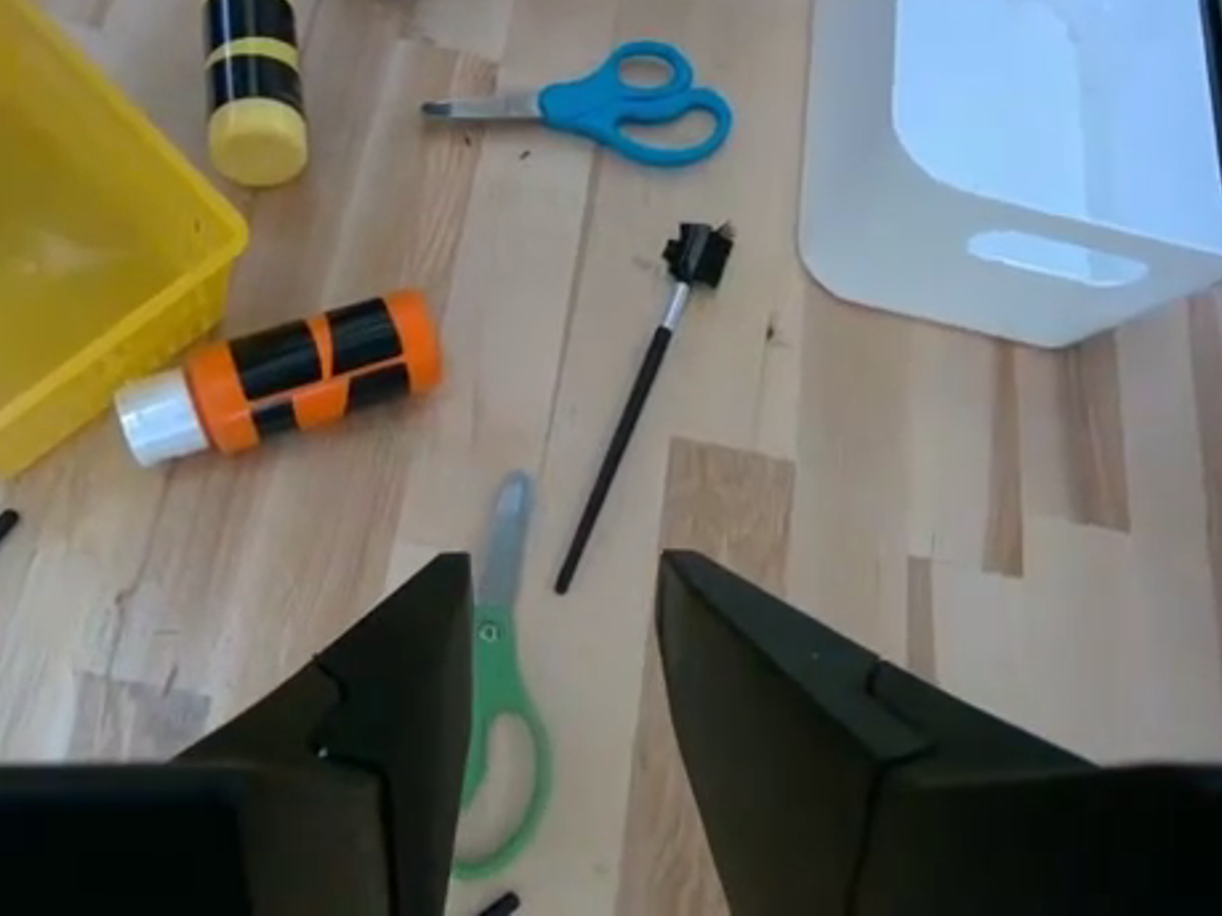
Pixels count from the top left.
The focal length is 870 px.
If the photo were rotated 180 degrees, which side of the green scissors would the orange bottle located at (275, 382) be on, left or right?
1: left
2: right
2
With the camera turning rightward, would whatever is at the centre of the current view leave the shot earlier or later than the white cap located at (153, 400)?
1: earlier
2: later
2
Which of the orange bottle located at (275, 382) or the green scissors does not have the other one to its right, from the camera's view?
1: the green scissors
2: the orange bottle
1
Using clock directions with 12 straight ahead, is the white cap located at (153, 400) nearer 3 o'clock or 9 o'clock for someone behind the camera facing the same way?
1: 3 o'clock
2: 9 o'clock
2
